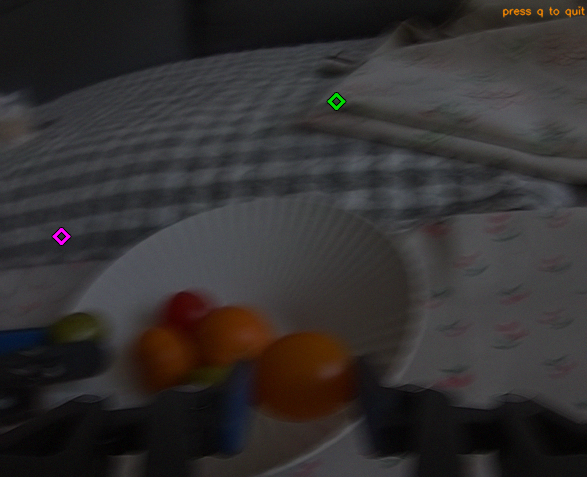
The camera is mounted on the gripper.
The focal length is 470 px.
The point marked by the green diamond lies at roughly 0.362 m from the camera.
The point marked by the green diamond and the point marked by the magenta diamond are 0.276 m apart.
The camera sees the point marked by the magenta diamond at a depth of 0.399 m.
